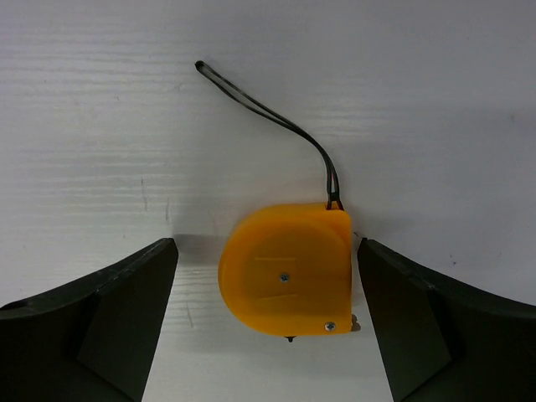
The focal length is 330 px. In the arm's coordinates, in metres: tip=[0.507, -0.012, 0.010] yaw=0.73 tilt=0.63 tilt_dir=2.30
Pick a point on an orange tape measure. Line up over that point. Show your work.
Orange tape measure: pixel (285, 270)
Where the gripper would land: (265, 245)
Error right in the image ≈ 0.008 m
Error up in the image ≈ -0.003 m
Image right, in the arm's axes = (cos(yaw), sin(yaw)) = (cos(0.73), sin(0.73)) = (0.745, 0.667)
Image up, in the arm's axes = (-sin(yaw), cos(yaw)) = (-0.667, 0.745)
Move = error right × image right + error up × image up = 0.008 × (0.745, 0.667) + (-0.003) × (-0.667, 0.745) = (0.008, 0.003) m
Target = tip + move = (0.507, -0.012) + (0.008, 0.003) = (0.515, -0.009) m
Distance to move = √(0.008² + 0.003²) = 0.009 m
Lined up before the move (within 0.02 m)? 0.009 < 0.02, so yes
